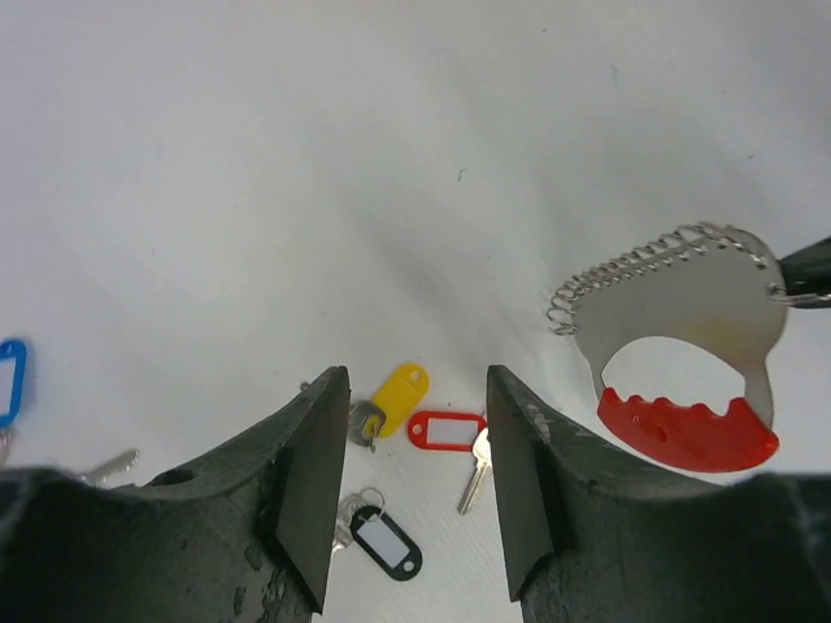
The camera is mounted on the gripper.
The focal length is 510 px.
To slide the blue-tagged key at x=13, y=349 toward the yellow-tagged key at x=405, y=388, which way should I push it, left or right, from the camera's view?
right
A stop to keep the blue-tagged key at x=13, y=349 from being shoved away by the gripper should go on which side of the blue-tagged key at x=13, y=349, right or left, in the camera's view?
left
